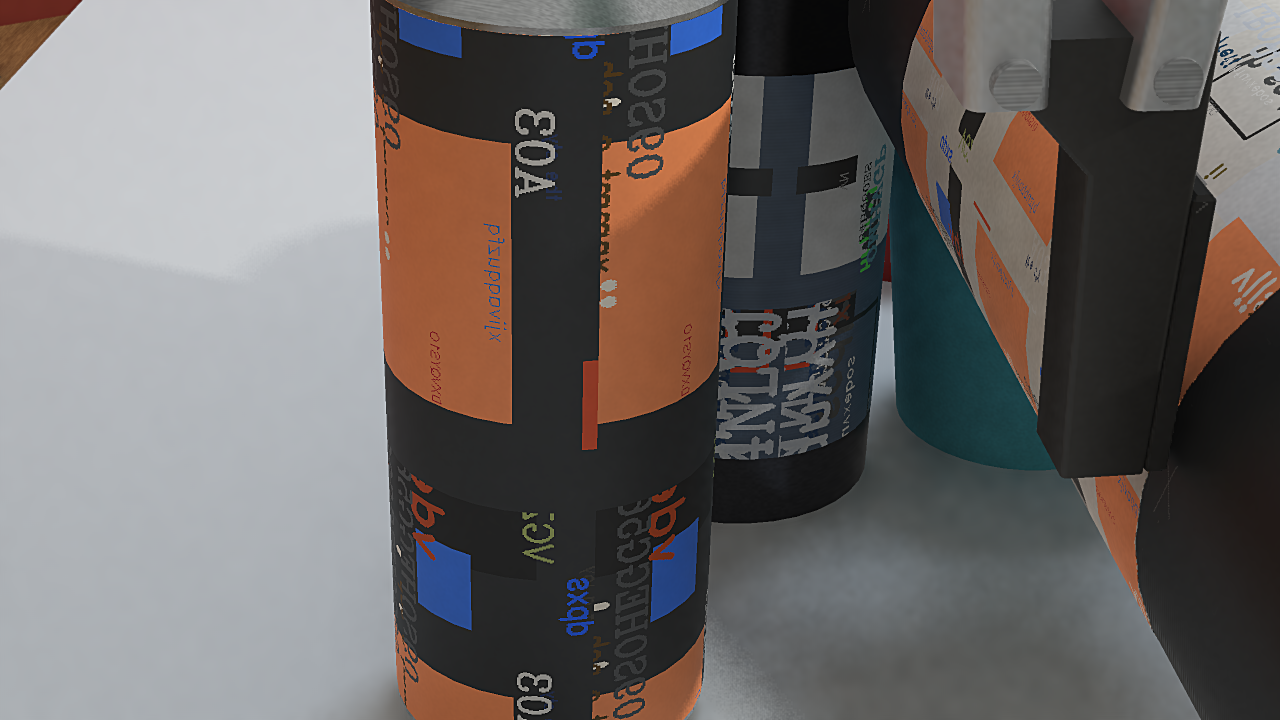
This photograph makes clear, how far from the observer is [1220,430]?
20.1 centimetres

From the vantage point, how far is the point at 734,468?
39.1 centimetres

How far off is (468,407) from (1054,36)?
5.30 inches

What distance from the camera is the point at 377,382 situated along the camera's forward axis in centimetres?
44.4

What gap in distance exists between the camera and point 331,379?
1.460 ft

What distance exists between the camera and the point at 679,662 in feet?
1.072

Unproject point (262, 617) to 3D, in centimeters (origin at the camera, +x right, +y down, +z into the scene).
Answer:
(-6.9, 4.7, 36.5)

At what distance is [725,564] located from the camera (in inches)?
15.14

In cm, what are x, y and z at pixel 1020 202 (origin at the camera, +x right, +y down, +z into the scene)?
(4.9, -2.0, 25.6)

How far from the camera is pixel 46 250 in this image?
50.0 cm

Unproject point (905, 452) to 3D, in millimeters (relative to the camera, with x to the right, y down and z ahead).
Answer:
(56, 20, 424)

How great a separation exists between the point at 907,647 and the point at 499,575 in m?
0.092

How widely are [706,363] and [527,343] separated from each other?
3.2cm

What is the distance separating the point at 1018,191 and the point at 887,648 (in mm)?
128

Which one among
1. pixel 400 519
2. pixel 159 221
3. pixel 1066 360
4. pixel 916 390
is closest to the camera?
pixel 1066 360

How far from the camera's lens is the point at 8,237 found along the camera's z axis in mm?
506

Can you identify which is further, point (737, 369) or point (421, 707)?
point (737, 369)

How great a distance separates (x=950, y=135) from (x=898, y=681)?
0.370 ft

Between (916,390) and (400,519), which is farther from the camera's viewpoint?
(916,390)

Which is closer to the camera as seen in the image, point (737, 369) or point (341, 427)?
point (737, 369)

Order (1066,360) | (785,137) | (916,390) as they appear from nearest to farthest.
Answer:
1. (1066,360)
2. (785,137)
3. (916,390)

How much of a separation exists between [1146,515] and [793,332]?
16.8 cm

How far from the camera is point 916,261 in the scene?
407 mm
